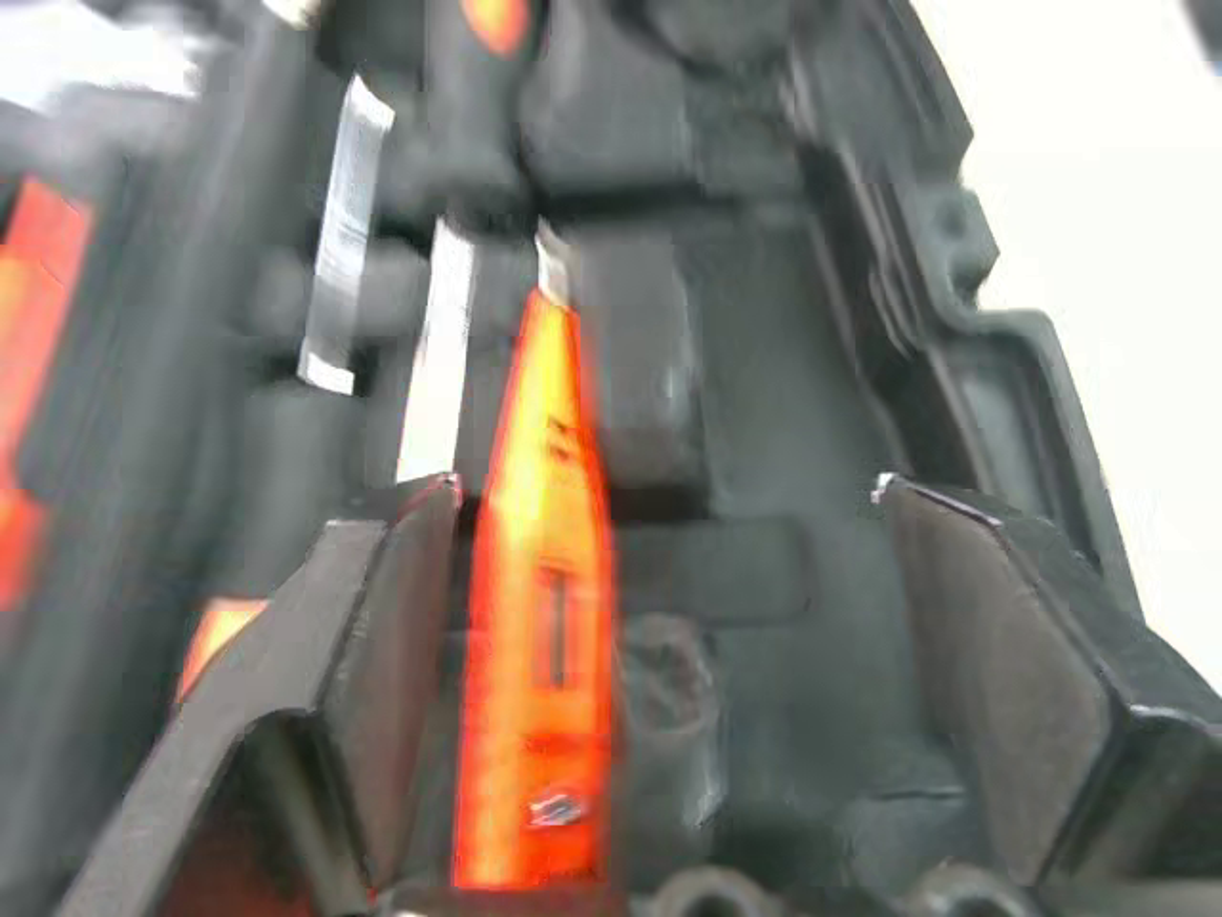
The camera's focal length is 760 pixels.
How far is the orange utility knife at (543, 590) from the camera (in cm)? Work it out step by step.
Real size ≈ 2.1 cm
Edges: (470, 585), (615, 595)
Size in the image = √((615 − 470)² + (595 − 585)²) = 145 px
Distance = focal length × real size ÷ size in the image = 760 × 2.1 ÷ 145 = 11.0 cm
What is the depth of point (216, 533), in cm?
11.7
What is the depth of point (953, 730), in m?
0.088
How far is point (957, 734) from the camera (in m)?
0.087
